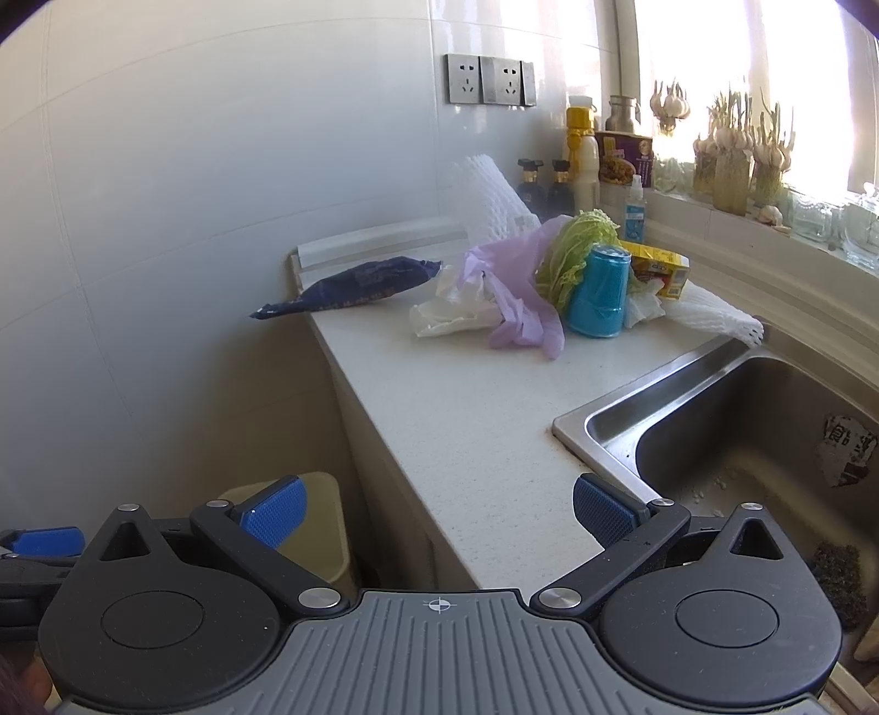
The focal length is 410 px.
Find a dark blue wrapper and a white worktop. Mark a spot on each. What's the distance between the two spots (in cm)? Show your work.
Dark blue wrapper: at (350, 285), depth ≈ 46.1 cm
White worktop: at (468, 418), depth ≈ 29.9 cm
Gap in the image plane ≈ 18.6 cm
Depth gap = 46.1 - 29.9 = 16.2 cm
Distance = sqrt(gap in the image plane^2 + depth gap^2) = sqrt(18.6^2 + 16.2^2) = 24.7 cm
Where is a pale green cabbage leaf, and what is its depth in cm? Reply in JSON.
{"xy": [577, 252], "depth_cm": 35.4}
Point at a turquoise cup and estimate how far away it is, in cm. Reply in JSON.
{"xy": [601, 291], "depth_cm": 35.2}
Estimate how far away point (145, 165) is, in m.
0.374
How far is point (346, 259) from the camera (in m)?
0.566
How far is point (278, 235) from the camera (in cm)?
51.5
